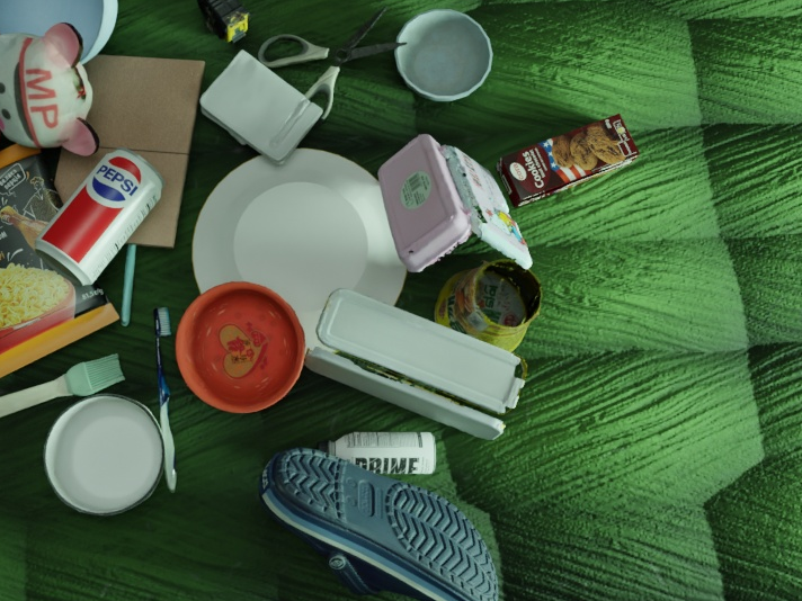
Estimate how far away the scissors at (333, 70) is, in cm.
112.9
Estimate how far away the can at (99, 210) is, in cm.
103.0
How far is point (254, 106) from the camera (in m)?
1.095
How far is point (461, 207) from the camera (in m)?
0.984
